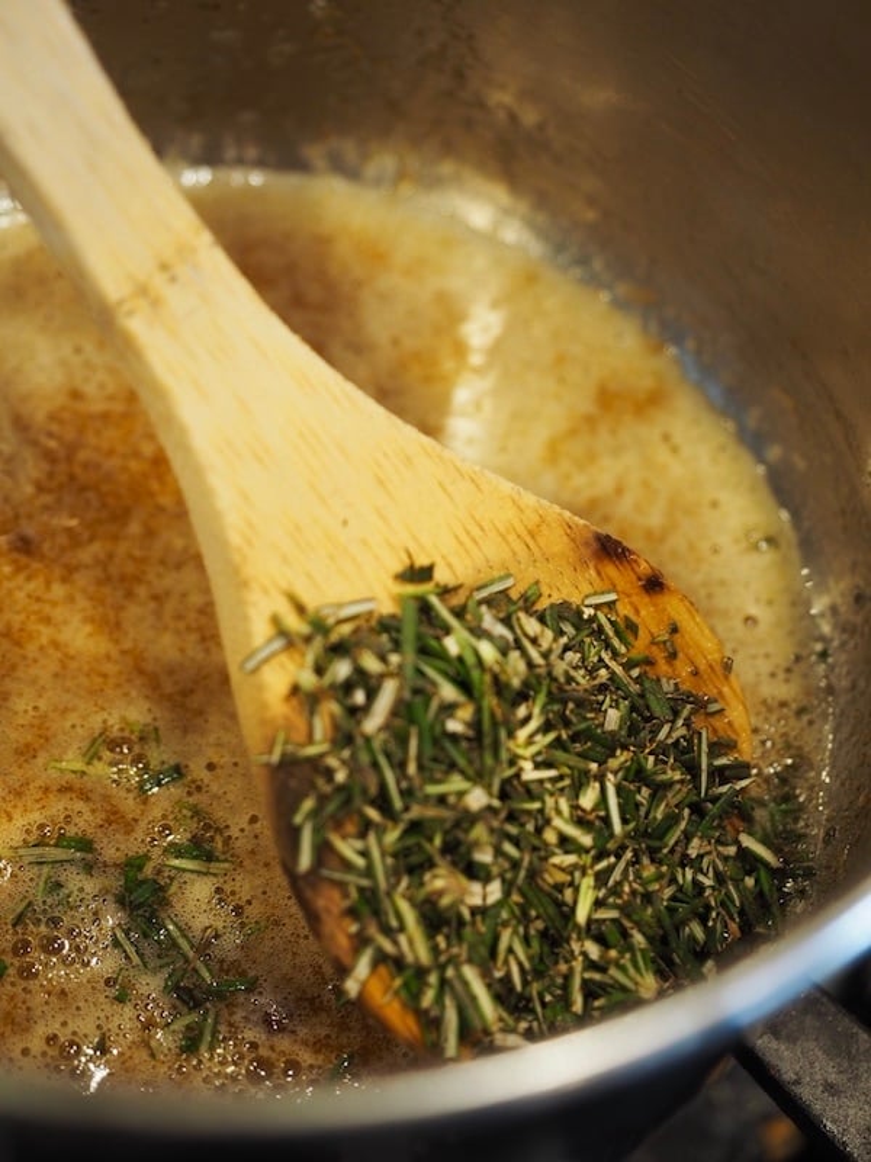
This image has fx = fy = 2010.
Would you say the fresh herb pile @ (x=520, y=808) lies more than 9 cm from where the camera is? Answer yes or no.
yes

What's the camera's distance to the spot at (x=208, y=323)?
22.9 cm

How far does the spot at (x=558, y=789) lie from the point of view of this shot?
21.5 cm

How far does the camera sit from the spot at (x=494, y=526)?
23.5 cm

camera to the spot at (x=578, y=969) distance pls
21.1 cm

